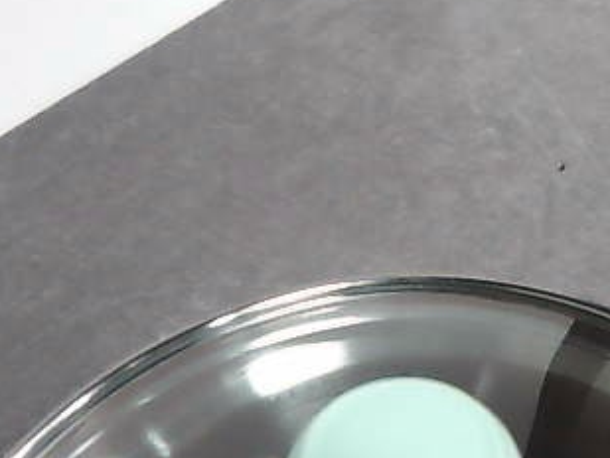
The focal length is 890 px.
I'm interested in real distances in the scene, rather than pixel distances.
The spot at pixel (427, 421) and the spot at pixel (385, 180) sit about 14 inches from each other.
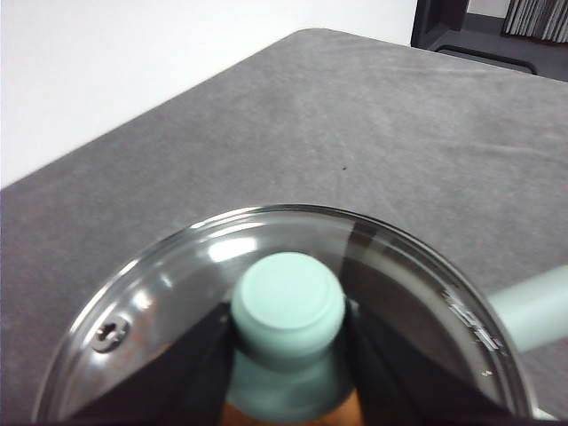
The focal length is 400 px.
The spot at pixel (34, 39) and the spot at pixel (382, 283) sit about 17 inches from each other.
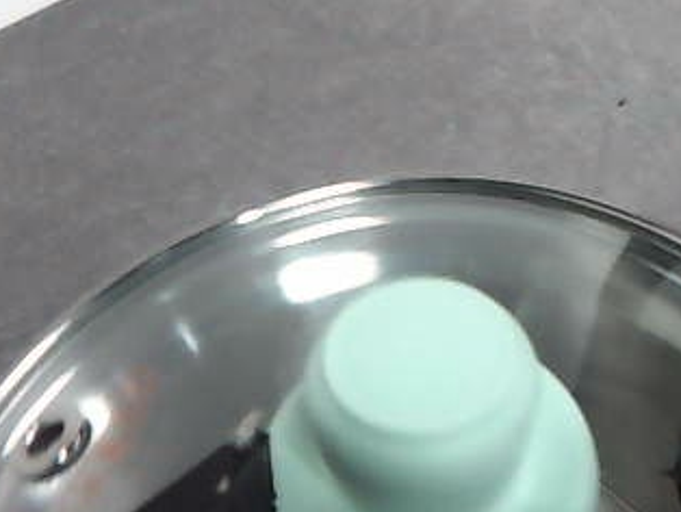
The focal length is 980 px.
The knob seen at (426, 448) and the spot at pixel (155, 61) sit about 16 inches from each other.
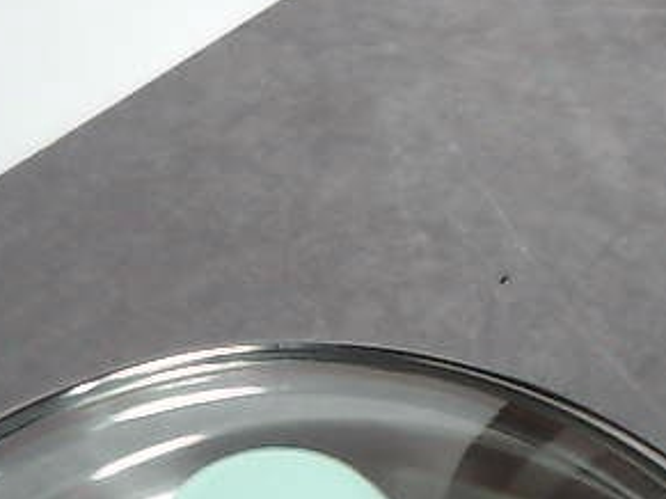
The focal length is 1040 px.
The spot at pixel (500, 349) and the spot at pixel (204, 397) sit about 10 inches from each other.
